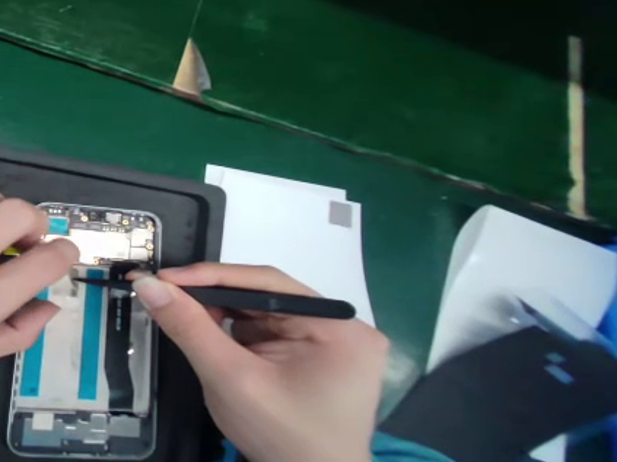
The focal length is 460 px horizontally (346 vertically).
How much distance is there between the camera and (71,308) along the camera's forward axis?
24.8 centimetres

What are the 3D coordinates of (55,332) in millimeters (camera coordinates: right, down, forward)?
(-108, 78, 241)

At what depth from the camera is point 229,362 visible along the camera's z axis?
23.3 cm

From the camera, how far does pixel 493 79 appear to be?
1.577ft

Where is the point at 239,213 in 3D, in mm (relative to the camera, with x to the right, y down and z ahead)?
(-29, -10, 340)

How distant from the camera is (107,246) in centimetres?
26.0

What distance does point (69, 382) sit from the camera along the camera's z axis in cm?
24.5

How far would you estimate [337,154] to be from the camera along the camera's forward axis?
15.27 inches

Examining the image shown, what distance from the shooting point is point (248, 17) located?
35.0 centimetres

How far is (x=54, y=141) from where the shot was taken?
10.26 inches

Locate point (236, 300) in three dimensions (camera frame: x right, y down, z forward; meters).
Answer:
(-0.024, 0.043, 0.245)

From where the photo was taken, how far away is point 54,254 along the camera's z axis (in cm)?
18.6
